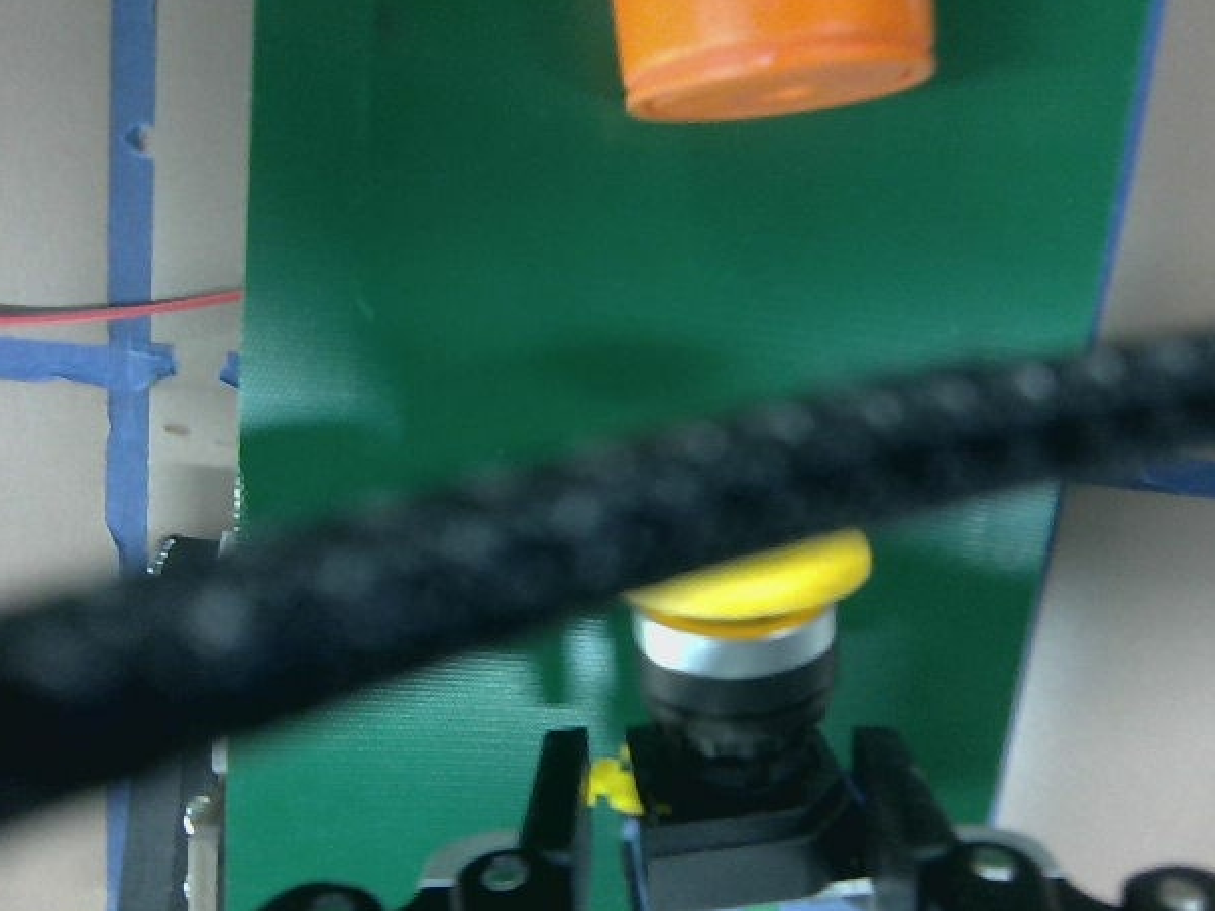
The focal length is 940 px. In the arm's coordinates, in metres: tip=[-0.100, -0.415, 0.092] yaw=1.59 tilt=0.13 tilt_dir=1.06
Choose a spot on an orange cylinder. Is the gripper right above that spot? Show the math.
Orange cylinder: pixel (723, 39)
Spot straight below the gripper: (718, 783)
Offset right in the picture ~ 0.000 m
Offset up in the picture ~ 0.118 m
Picture right, in the arm's axes = (cos(yaw), sin(yaw)) = (cos(1.59), sin(1.59)) = (-0.019, 1.000)
Picture up, in the arm's axes = (-sin(yaw), cos(yaw)) = (-1.000, -0.019)
Move = offset right * picture right + offset up * picture up = 0.000 * (-0.019, 1.000) + 0.118 * (-1.000, -0.019) = (-0.118, -0.002) m
Target = tip + move = (-0.100, -0.415) + (-0.118, -0.002) = (-0.218, -0.417) m
Distance to move = sqrt((-0.118)**2 + (-0.002)**2) = 0.118 m
Lined up (within 0.02 m)? 0.118 >= 0.02, so no
